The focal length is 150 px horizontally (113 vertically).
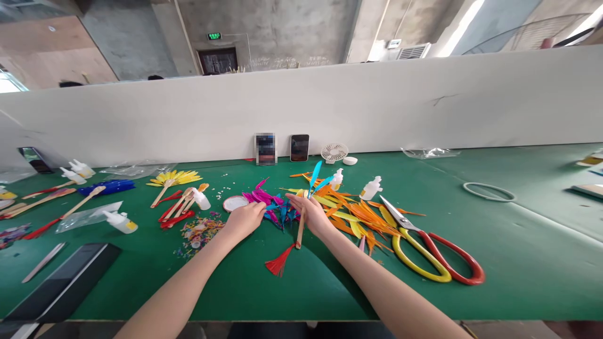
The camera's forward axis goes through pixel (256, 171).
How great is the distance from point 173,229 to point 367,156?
791 mm

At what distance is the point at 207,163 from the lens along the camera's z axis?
2.342 ft

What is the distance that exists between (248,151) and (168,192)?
38.3 cm

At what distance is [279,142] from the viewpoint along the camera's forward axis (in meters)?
0.677

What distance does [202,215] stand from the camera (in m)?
0.416

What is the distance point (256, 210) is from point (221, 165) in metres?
0.413

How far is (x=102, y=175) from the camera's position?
0.687 meters

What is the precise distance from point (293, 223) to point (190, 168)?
0.538m

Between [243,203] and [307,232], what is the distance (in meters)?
0.195

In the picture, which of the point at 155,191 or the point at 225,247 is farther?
the point at 155,191

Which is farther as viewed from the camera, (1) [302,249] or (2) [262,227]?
(2) [262,227]

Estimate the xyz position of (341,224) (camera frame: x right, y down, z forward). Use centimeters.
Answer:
(19.6, 16.3, 35.1)

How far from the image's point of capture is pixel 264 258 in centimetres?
29.7

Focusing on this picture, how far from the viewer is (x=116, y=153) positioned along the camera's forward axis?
0.740 meters

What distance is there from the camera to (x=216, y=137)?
0.672 m

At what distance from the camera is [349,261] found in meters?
0.247

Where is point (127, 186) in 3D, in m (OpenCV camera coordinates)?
(-0.504, 0.077, 0.588)

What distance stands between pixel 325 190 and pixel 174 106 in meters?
0.727

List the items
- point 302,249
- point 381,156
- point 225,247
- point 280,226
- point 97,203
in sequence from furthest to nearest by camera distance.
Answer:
point 381,156 → point 97,203 → point 280,226 → point 302,249 → point 225,247

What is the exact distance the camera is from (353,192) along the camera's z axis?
45.6 cm

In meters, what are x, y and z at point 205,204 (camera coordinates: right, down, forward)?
(-0.140, 0.120, 0.413)

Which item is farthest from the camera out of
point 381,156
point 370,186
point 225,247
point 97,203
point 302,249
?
point 381,156

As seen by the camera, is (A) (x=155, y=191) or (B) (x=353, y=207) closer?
(B) (x=353, y=207)
